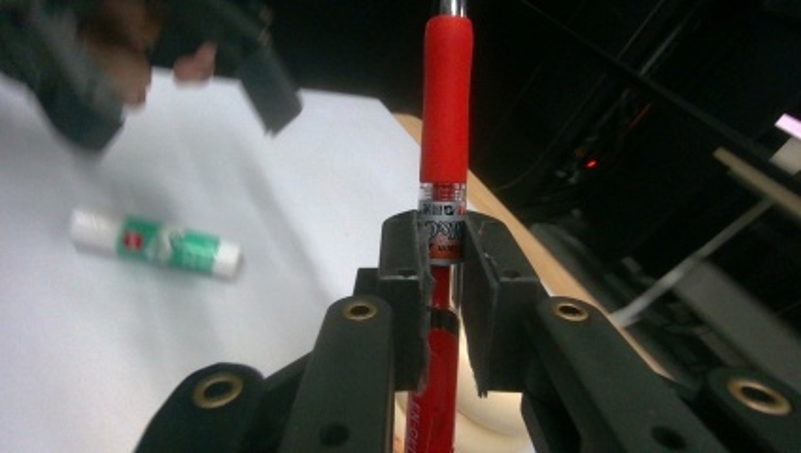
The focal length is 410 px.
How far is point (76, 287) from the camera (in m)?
0.24
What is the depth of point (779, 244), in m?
1.36
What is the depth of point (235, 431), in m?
0.05
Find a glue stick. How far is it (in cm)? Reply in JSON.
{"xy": [136, 238], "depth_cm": 25.1}
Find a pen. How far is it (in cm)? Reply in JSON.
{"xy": [448, 29], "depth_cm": 9.9}
